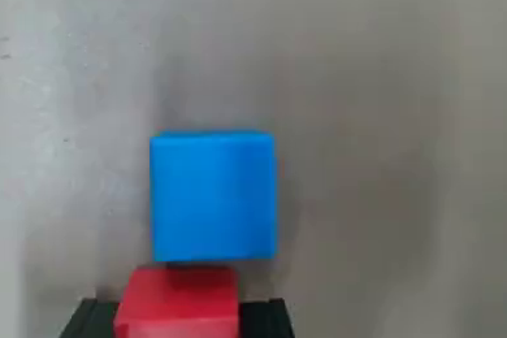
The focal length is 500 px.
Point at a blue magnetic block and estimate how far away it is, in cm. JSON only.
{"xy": [213, 177], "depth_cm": 14.0}
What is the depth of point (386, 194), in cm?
17.6
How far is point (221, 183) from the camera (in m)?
0.140
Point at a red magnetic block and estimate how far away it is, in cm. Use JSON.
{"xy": [176, 323], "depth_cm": 12.9}
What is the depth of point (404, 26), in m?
0.170
